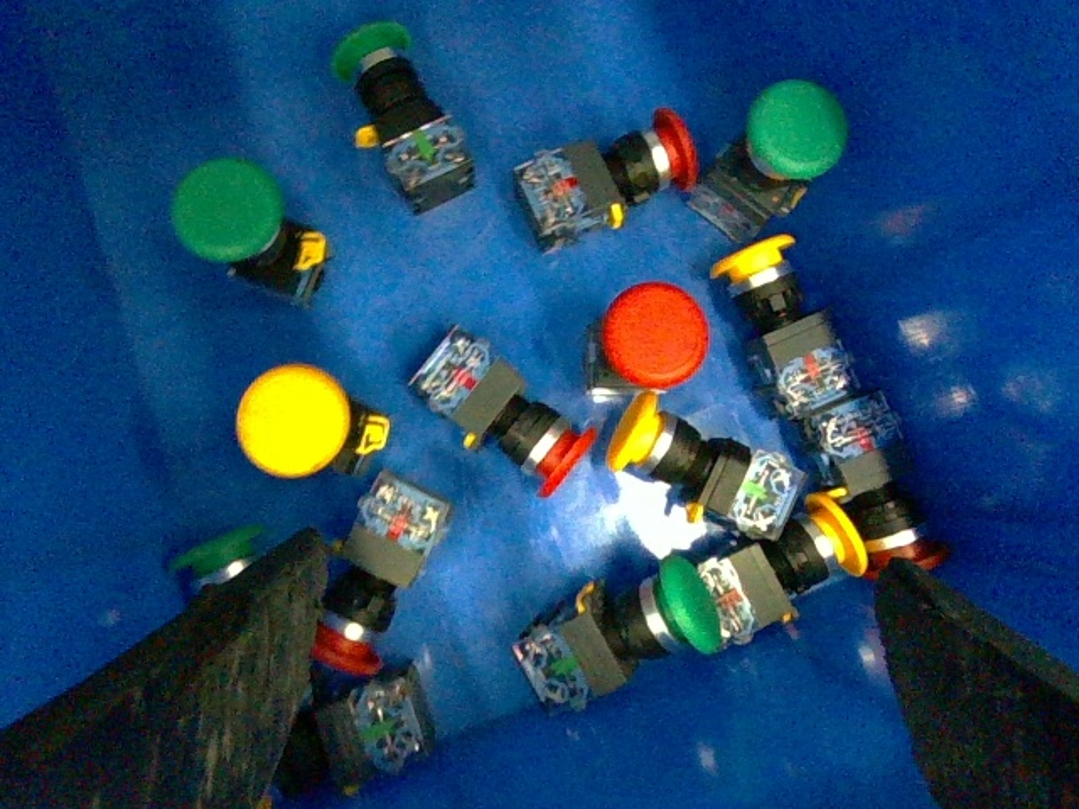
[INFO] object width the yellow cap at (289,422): 0.040m
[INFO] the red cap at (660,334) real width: 0.039m
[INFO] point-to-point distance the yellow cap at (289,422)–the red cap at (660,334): 0.132m
